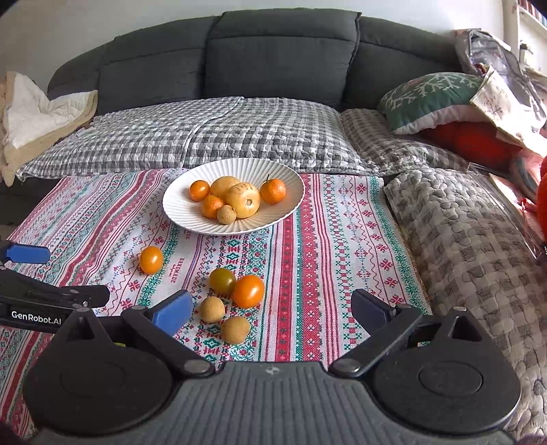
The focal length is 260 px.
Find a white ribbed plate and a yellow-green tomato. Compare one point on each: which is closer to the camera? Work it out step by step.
White ribbed plate: pixel (177, 212), depth ≈ 34.7 cm
Yellow-green tomato: pixel (222, 281), depth ≈ 26.8 cm
Comparison: 26.8 < 34.7
Closer to the camera: yellow-green tomato
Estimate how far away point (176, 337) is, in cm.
22.8
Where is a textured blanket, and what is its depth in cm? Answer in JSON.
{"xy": [471, 246], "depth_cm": 24.2}
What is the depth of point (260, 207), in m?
0.38
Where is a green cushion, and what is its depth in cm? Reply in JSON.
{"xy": [434, 99], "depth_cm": 41.6}
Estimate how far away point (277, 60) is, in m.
0.79
